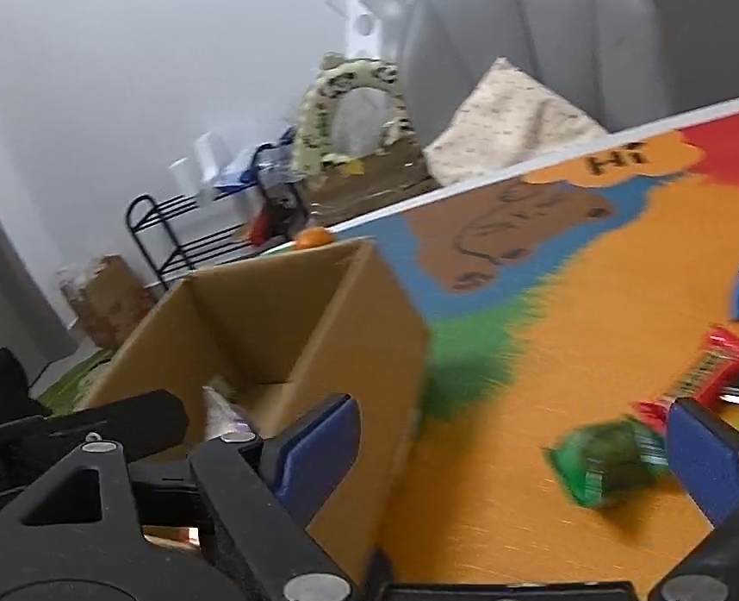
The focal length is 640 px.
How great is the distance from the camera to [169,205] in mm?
2416

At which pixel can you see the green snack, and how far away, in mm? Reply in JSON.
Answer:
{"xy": [605, 460], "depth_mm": 247}

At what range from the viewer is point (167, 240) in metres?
2.526

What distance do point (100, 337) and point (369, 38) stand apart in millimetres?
1685

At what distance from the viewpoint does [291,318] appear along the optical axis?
1.350ft

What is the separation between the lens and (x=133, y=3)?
6.554 ft

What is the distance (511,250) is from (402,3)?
1.583m

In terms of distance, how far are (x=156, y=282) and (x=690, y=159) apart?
2.499 meters

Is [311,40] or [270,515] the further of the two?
[311,40]

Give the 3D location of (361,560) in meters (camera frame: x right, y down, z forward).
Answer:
(-0.008, 0.116, 0.276)

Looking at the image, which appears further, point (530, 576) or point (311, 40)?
point (311, 40)

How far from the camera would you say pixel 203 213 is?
7.888 feet

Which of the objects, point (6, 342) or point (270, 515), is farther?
point (6, 342)

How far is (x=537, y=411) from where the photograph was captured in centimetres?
33.4

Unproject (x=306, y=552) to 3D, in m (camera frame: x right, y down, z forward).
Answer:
(-0.008, 0.028, 0.069)

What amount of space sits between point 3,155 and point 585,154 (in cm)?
270.1

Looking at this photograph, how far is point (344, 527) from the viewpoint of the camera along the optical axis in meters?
0.272

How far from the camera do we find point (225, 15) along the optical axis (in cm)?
196.6
